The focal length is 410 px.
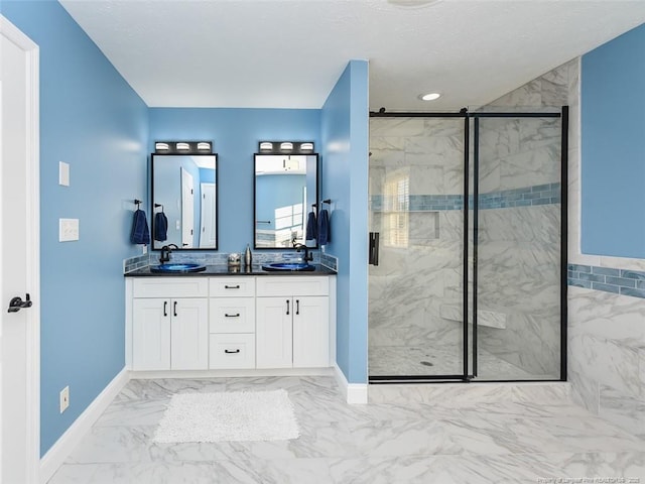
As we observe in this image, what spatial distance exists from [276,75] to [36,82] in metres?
1.70

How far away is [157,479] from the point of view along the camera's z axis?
2016 mm

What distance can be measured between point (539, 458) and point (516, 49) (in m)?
2.51

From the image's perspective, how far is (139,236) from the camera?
136 inches

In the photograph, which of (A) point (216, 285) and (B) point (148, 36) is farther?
(A) point (216, 285)

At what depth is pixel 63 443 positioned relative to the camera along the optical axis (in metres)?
2.17

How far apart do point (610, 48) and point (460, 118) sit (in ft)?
3.19

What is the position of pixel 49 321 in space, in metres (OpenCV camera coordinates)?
(-1.37, 0.40, 2.05)

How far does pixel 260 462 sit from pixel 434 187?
2.21 meters

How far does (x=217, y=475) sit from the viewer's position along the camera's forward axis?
2.06 metres

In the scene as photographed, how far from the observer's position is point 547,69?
120 inches

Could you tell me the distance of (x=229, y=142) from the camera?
4.00 metres

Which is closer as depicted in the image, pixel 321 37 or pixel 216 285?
pixel 321 37

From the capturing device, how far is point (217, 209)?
13.1 feet

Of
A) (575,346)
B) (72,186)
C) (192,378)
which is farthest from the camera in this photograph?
(192,378)

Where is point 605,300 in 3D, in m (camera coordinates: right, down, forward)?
(1.83, 0.38, 2.65)

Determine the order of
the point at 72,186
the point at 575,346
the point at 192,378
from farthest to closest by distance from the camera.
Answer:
the point at 192,378 > the point at 575,346 > the point at 72,186

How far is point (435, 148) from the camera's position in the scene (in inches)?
123

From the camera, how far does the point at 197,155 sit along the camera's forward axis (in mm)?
3957

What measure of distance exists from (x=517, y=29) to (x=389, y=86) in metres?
1.15

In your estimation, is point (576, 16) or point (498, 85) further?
point (498, 85)

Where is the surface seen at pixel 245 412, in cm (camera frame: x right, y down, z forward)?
(-52, 114, 274)

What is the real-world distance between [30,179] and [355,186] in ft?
6.18
